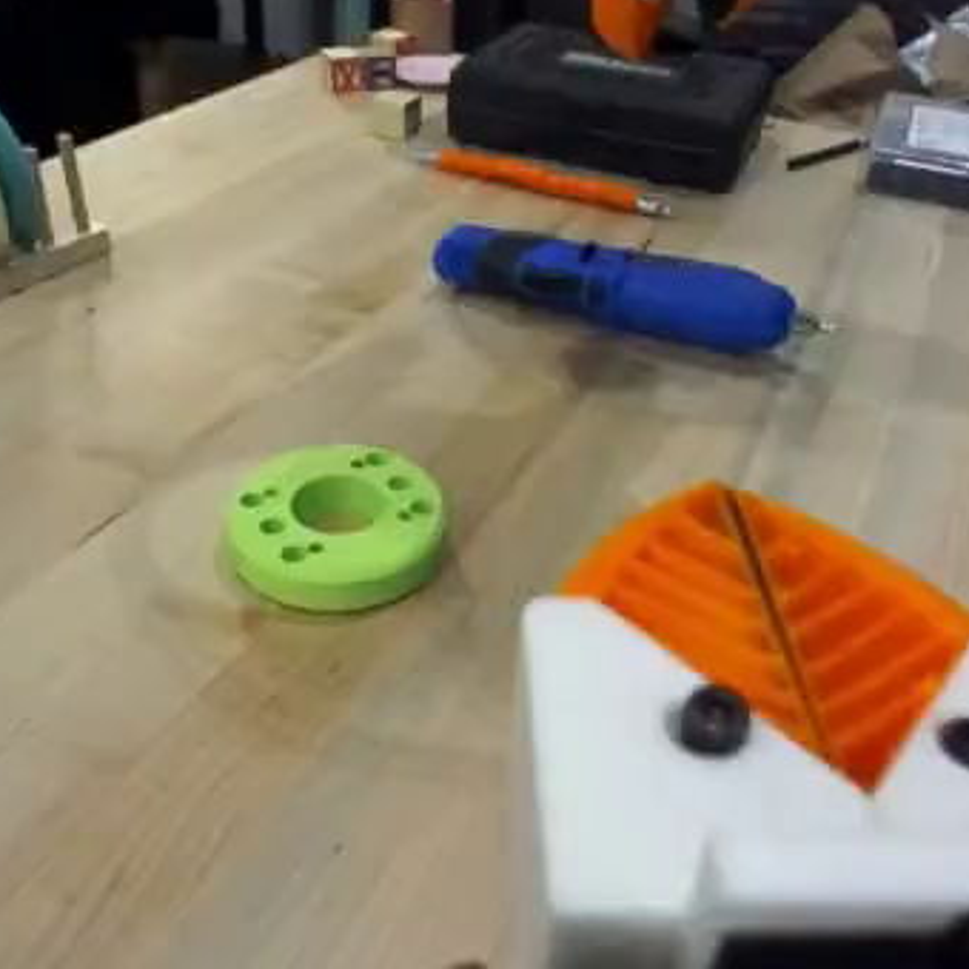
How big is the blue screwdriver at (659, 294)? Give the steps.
Physical size ≈ 20.3 cm
Edge pixels: (438, 248), (792, 323)
Size in pixels = √((792 − 438)² + (323 − 248)²) = 362 px
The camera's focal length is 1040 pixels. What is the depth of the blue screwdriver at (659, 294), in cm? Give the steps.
Depth = focal length × physical size ÷ size in pixels = 1040 × 20.3 ÷ 362 = 58.3 cm
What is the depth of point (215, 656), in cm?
37.9
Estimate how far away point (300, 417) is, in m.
0.51
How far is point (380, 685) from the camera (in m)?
0.37
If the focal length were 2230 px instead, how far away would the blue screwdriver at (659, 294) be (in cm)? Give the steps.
Depth = focal length × physical size ÷ size in pixels = 2230 × 20.3 ÷ 362 = 125.1 cm
